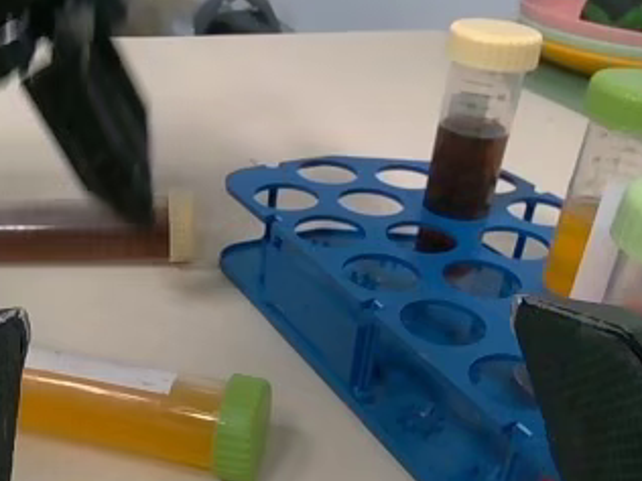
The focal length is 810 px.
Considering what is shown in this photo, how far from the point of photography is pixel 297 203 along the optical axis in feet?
1.233

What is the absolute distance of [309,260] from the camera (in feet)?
0.968

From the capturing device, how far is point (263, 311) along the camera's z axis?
0.332 m

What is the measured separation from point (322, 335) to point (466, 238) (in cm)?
6.8

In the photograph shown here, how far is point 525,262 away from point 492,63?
7.2 centimetres

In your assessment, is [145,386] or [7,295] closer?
[145,386]

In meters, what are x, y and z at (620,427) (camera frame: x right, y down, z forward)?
(0.029, 0.018, 0.081)

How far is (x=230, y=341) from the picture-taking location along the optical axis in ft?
1.033

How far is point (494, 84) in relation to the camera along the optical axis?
306 mm

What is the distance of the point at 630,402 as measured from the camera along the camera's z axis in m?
0.080

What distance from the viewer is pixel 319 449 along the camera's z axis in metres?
0.265

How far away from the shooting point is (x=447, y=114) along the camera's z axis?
1.048 feet

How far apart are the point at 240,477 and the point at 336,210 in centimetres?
12.7

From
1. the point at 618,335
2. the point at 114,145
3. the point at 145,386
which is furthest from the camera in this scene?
the point at 114,145

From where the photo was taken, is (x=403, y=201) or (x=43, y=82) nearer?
(x=43, y=82)

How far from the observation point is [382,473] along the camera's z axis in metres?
0.259

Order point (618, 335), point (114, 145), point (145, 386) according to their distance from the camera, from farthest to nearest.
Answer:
point (114, 145) > point (145, 386) > point (618, 335)

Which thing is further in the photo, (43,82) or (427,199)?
(427,199)

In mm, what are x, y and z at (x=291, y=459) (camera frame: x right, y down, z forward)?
(-10, 72, 259)

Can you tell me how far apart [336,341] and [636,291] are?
12.5 centimetres

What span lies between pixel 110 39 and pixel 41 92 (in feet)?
0.110

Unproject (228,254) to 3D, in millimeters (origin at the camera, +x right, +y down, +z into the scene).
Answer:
(-42, 7, 360)

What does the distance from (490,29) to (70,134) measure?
0.518ft
